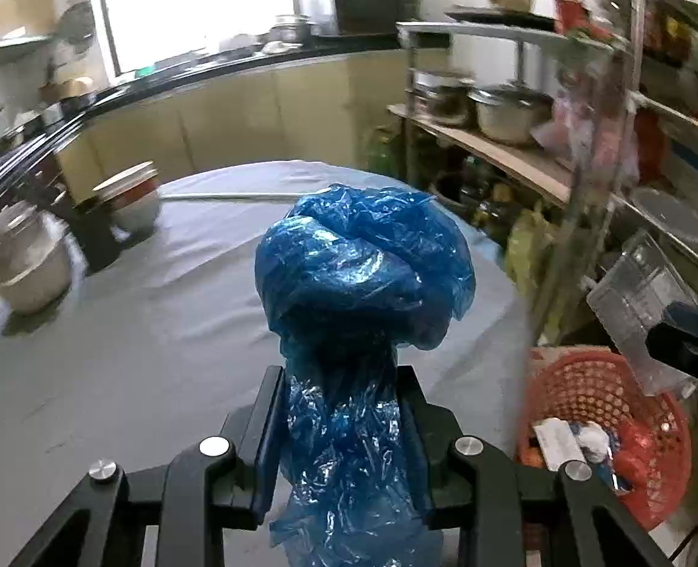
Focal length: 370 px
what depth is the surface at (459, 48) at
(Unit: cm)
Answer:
143.7 cm
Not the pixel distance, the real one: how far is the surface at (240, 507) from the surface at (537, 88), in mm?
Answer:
1418 mm
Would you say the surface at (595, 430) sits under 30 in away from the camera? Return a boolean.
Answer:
true
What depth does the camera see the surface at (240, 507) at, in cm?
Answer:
6.3 cm
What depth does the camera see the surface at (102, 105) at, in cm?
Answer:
120.9 cm
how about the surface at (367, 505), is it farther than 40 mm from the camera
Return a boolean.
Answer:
true
